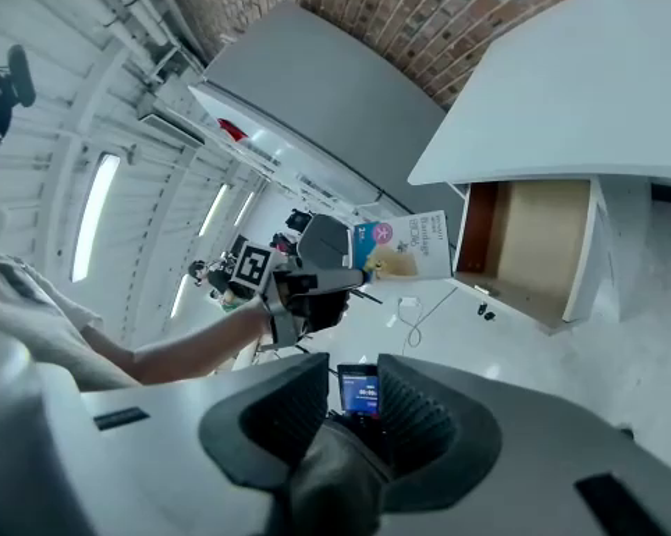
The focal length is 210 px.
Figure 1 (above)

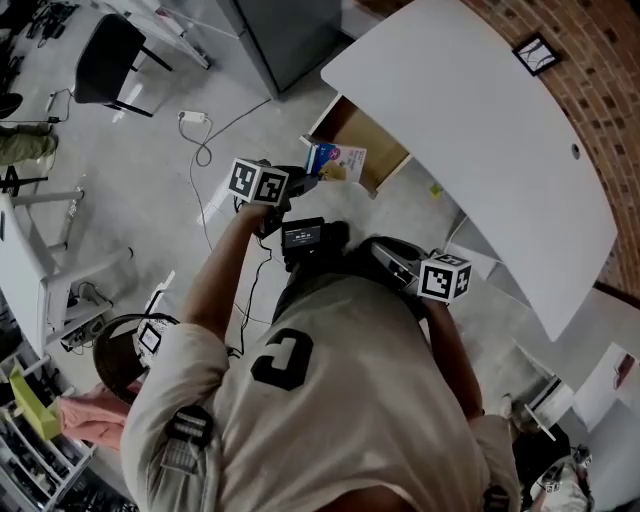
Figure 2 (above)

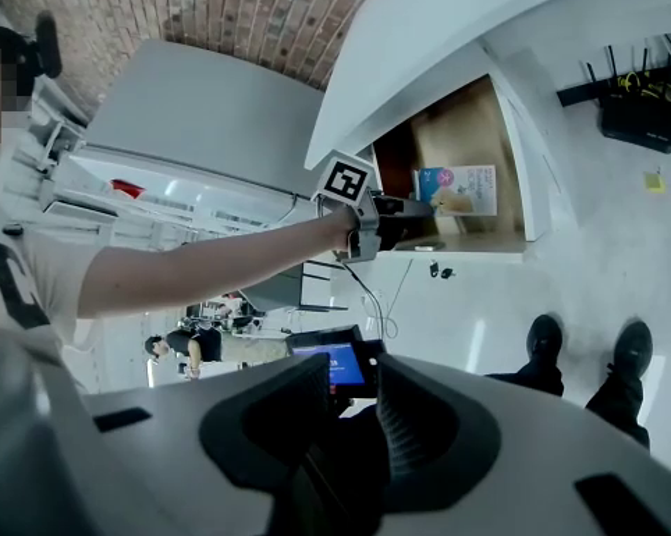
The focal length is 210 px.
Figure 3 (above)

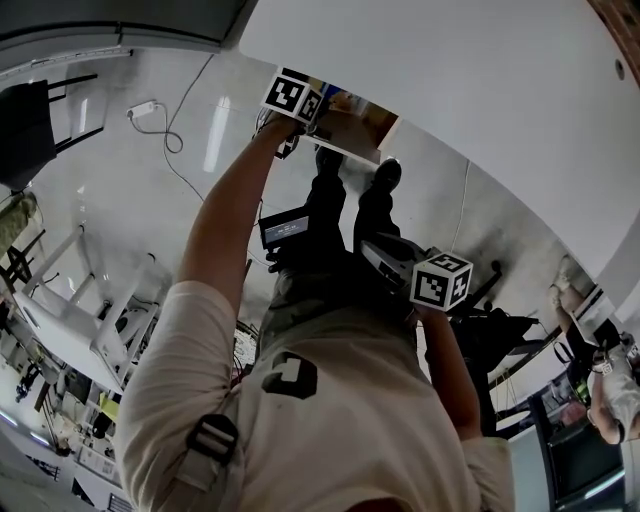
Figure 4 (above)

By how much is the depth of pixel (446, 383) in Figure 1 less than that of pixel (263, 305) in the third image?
1328 mm.
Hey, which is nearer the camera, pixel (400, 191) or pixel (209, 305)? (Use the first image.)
Pixel (400, 191).
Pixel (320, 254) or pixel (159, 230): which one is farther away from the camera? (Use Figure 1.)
Pixel (159, 230).
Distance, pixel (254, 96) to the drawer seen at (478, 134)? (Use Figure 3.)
Approximately 795 mm.
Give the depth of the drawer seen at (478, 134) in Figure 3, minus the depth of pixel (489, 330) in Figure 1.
-488 mm.
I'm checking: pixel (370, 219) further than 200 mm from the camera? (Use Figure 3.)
Yes.
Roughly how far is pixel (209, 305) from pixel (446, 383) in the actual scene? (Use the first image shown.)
Approximately 5210 mm.
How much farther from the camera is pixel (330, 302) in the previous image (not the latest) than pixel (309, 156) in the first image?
1294 mm.
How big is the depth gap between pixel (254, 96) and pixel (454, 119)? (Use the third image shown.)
Approximately 324 mm.
